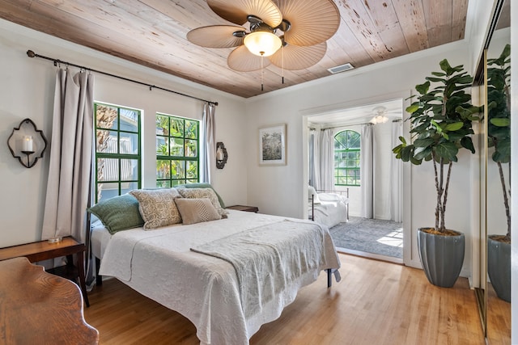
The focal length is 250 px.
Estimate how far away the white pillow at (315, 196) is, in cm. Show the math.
Edge pixels: (309, 185), (316, 204)
Physical size ≈ 40.0 cm
Size in the image = √((316 - 309)² + (204 - 185)²) = 20 px
Distance = focal length · physical size / size in the image = 250 · 40.0 / 20 = 500.0 cm
